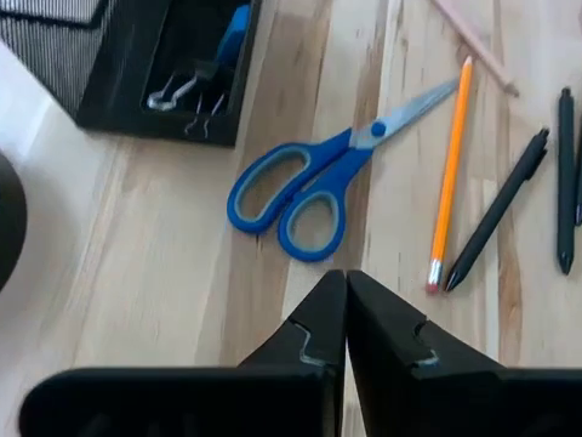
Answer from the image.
Question: What's the camera depth reading for the spot at <181, 37> (cm)? Round it. Return JSON.
Answer: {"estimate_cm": 27}

Question: i need the depth for the spot at <17, 128>
Measure in cm. Round it. Return JSON.
Answer: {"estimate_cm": 27}

Question: What's the range from the camera to the spot at <559, 183> (cm)? Round it. Return JSON.
Answer: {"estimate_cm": 26}

Question: In this picture, how far from the camera is the spot at <131, 26> (cm)? Round it. Return JSON.
Answer: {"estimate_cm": 22}

